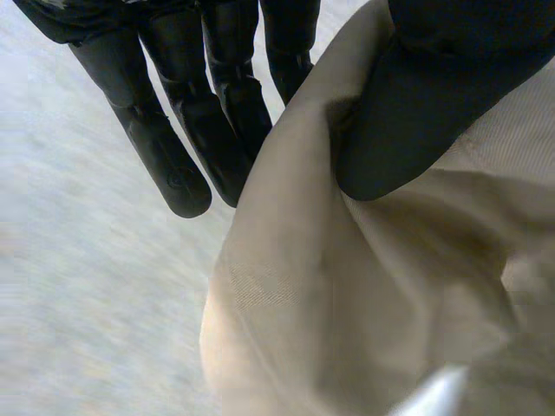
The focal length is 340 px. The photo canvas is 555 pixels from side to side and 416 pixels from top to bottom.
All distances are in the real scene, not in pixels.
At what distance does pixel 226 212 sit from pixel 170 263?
0.374 feet

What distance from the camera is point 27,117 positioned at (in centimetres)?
48.1

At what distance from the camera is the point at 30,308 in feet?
1.46

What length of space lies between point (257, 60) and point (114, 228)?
0.37 meters

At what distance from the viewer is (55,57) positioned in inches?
19.87

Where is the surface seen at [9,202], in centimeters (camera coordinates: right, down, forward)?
(-36.5, -1.2, 45.8)

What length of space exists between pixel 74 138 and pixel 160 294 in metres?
0.26

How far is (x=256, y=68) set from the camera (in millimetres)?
590

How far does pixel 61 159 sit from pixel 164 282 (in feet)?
0.76

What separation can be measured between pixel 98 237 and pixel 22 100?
8.88 inches

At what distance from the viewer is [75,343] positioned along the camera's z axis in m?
0.45

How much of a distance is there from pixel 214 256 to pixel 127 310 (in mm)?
142

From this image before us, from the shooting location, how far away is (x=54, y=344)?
0.45 m

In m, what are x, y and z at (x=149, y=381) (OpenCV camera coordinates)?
(-0.178, 0.237, 0.467)

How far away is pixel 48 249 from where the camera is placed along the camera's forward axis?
18.15 inches

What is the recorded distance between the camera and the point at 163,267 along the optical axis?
49.7 centimetres

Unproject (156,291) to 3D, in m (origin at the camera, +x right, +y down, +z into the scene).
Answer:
(-0.175, 0.117, 0.489)

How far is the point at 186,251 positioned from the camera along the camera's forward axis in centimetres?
50.9
